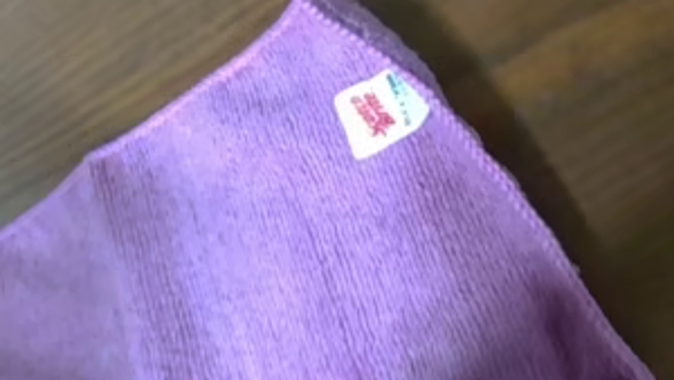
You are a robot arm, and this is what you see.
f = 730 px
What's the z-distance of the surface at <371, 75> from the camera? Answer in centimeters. 21.4 centimeters.
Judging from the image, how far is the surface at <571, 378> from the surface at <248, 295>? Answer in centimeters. 10.1 centimeters.
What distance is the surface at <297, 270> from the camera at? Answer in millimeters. 216 millimeters.
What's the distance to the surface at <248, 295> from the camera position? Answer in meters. 0.224 meters.
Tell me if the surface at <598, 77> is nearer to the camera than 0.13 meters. No.
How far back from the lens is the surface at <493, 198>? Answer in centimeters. 18.7 centimeters.
